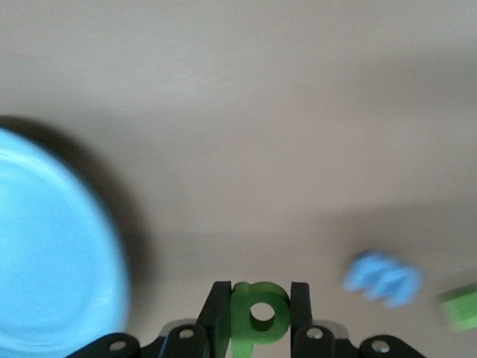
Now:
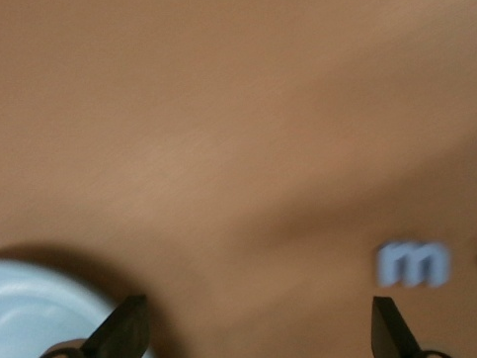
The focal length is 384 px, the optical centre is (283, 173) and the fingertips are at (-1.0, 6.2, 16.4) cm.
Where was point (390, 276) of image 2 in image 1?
[356, 283]
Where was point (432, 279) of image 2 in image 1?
[392, 298]
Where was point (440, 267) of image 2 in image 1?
[406, 291]
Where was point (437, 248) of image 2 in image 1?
[414, 274]
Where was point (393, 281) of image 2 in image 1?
[356, 288]
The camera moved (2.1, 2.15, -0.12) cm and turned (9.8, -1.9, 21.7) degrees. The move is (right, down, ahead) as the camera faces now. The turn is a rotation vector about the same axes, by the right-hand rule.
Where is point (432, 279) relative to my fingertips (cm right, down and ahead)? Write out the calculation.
Match in image 1: (392, 298)
Lens distortion: small
With the camera's turn undone = (392, 298) rotated by (-9.8, 1.9, -21.7) degrees = (468, 319)
Parallax in y = 319 - 279 = 40 px
Pixels from centre = 319 - 173 = 146 px
Depth = (focal length × move down - pixels from centre × move ahead) / parallax = (384 × 2.15 - 146 × (-0.12)) / 40 = (825.6 - (-17.52)) / 40 = 843.12 / 40 = 21.1 cm
Right of the camera = (x - centre x) × depth / focal length = (432 - 283) × 21.1 / 384 = 8.2 cm
Down from the camera = (y - centre y) × depth / focal length = (279 - 173) × 21.1 / 384 = 5.8 cm
Offset = (right, down, depth) - fingertips = (8.2, 5.8, 21.1) - (-1.0, 6.2, 16.4) = (9.2, -0.4, 4.7) cm
Would closing now pinch that exact spot? no
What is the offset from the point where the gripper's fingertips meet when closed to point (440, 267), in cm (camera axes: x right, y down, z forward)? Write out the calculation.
Match in image 1: (406, 291)
Lens distortion: small
With the camera's turn undone = (406, 291) rotated by (-9.8, 1.9, -21.7) degrees = (478, 306)
Parallax in y = 306 - 267 = 39 px
Pixels from centre = 306 - 173 = 133 px
Depth = (focal length × move down - pixels from centre × move ahead) / parallax = (384 × 2.15 - 133 × (-0.12)) / 39 = (825.6 - (-15.96)) / 39 = 841.56 / 39 = 21.6 cm
Right of the camera = (x - centre x) × depth / focal length = (440 - 283) × 21.6 / 384 = 8.8 cm
Down from the camera = (y - centre y) × depth / focal length = (267 - 173) × 21.6 / 384 = 5.3 cm
Offset = (right, down, depth) - fingertips = (8.8, 5.3, 21.6) - (-1.0, 6.2, 16.4) = (9.8, -0.9, 5.2) cm
Would closing now pinch that exact spot? no
